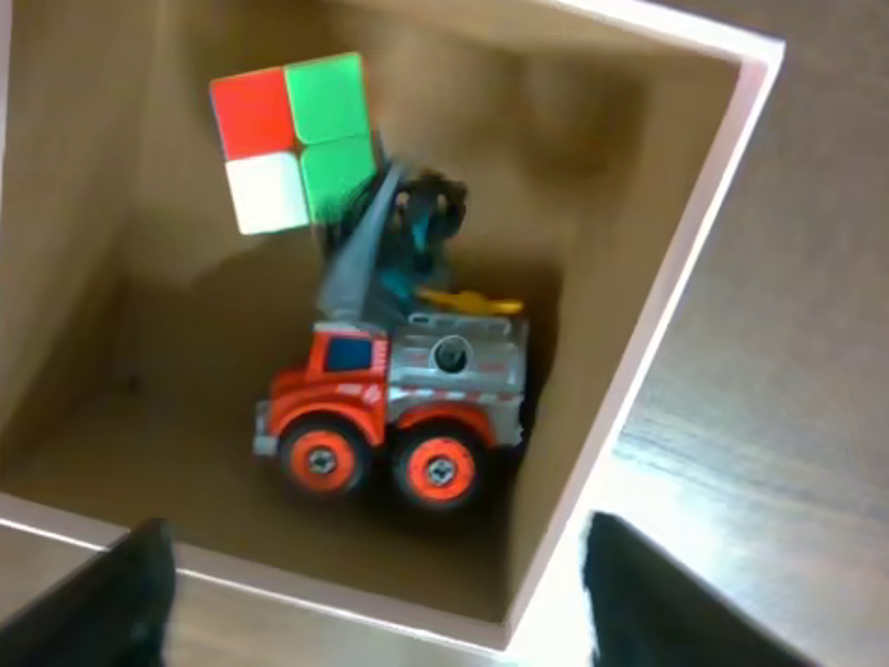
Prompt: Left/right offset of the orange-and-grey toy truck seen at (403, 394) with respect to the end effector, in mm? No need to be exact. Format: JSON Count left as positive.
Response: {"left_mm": -14}

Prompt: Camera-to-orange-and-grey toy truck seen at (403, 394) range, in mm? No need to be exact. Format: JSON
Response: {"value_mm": 223}

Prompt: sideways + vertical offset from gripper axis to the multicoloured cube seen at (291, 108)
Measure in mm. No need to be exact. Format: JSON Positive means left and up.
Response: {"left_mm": 24, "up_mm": 55}

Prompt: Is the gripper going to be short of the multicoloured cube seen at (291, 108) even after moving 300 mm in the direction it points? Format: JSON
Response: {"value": false}

